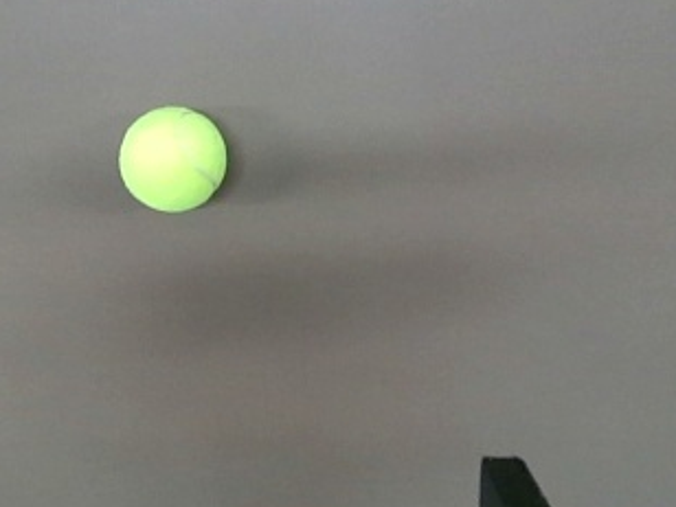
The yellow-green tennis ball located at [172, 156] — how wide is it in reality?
0.065 m
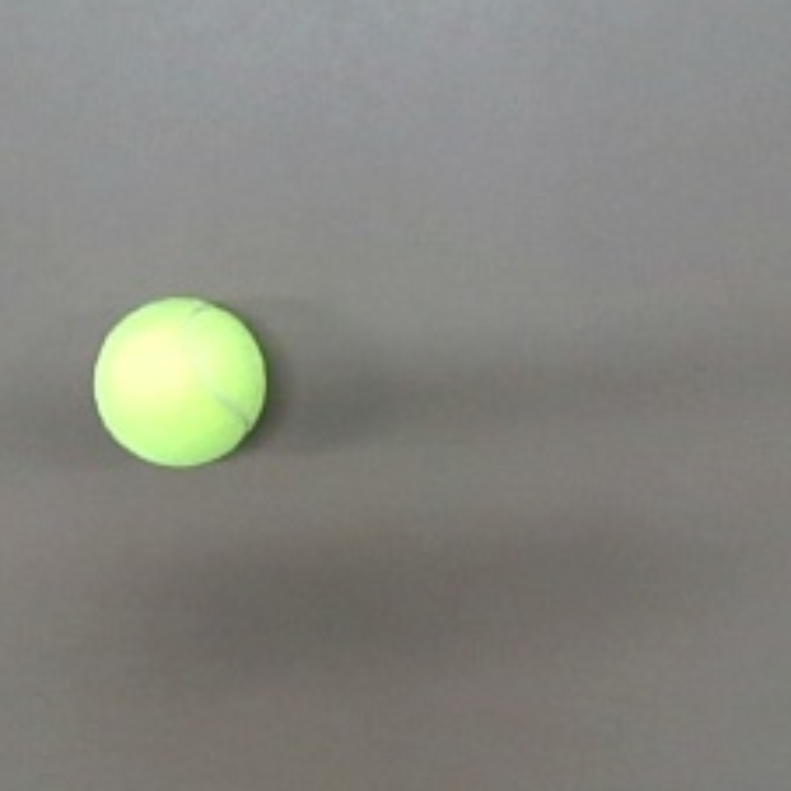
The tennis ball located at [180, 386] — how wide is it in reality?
0.066 m
